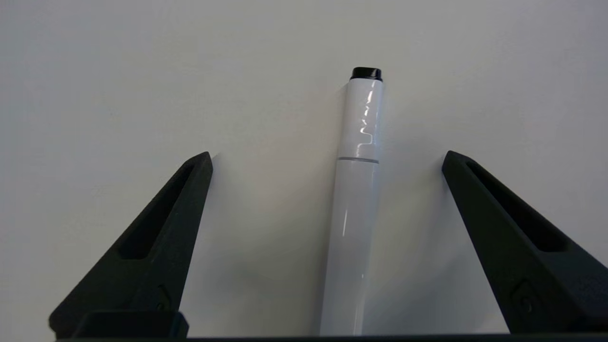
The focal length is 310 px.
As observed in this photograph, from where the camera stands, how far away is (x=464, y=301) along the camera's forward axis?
0.125 meters

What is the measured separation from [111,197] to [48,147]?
0.037 meters

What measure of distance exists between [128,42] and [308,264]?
126 millimetres

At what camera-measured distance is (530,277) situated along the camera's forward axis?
74 mm

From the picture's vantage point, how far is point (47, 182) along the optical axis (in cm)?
13.2

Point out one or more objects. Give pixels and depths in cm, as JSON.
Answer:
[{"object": "black marker", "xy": [354, 209], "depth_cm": 12.0}]

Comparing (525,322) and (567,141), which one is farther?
(567,141)

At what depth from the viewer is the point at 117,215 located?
13.0 cm

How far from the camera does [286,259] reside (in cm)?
12.8

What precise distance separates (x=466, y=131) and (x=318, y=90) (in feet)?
0.215

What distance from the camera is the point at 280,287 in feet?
0.417

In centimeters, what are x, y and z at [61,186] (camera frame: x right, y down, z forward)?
(-10.7, 0.5, 13.1)

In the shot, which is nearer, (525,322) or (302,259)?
(525,322)

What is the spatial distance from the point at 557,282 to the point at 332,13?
0.408ft

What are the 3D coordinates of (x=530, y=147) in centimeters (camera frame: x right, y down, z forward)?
(9.4, -1.2, 12.9)

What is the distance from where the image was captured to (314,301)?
127 millimetres

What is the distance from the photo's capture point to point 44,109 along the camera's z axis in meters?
0.134
